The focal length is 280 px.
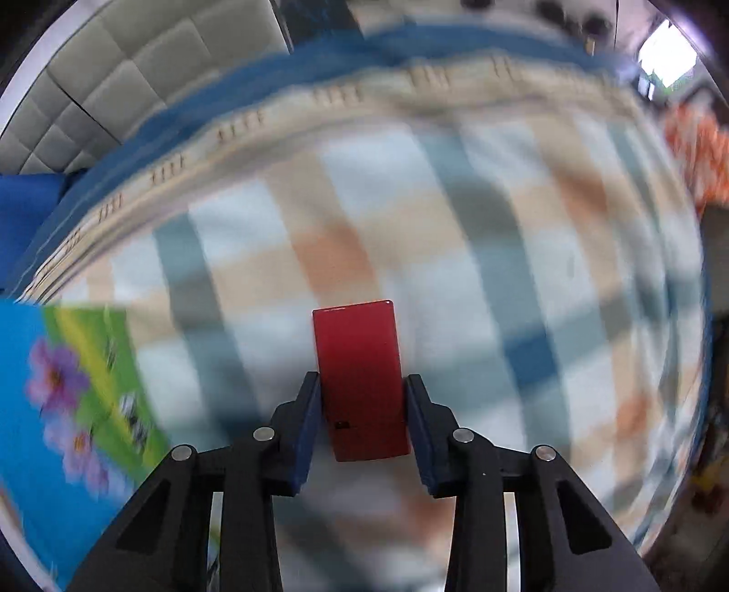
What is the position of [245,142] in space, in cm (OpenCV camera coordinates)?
(-6.2, -8.8, 12.1)

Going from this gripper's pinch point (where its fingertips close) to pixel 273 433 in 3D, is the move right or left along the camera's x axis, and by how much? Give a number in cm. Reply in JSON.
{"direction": "left", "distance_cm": 2.6}

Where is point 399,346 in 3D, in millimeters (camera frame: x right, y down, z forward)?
(16, 17, 121)

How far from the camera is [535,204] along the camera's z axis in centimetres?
11.6

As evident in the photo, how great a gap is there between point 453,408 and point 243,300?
0.367ft

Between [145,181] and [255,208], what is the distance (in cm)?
8.9

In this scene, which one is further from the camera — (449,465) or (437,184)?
(437,184)

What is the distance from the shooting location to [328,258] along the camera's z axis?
0.12 meters

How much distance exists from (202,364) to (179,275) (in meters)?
0.05

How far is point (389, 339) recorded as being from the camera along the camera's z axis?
110 mm

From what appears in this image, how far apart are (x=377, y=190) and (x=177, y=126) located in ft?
0.46

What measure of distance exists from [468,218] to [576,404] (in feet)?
0.40

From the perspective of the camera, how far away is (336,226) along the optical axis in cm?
12.2

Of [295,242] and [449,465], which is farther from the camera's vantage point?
[295,242]

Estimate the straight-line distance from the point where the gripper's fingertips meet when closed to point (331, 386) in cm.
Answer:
2.4

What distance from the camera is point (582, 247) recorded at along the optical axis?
11.6cm

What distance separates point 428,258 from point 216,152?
0.13m

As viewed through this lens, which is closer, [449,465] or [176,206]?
[449,465]

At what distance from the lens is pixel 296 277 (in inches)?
4.85

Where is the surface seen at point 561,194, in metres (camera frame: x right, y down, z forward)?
(0.109, -0.062, 0.114)

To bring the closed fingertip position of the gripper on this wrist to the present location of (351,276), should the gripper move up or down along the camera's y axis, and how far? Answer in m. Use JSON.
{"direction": "up", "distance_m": 0.050}

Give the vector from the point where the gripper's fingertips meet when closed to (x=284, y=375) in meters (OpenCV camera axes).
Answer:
(-0.037, -0.005, -0.006)

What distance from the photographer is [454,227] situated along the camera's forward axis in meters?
0.12

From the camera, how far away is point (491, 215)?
118 mm

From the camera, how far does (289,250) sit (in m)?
0.12
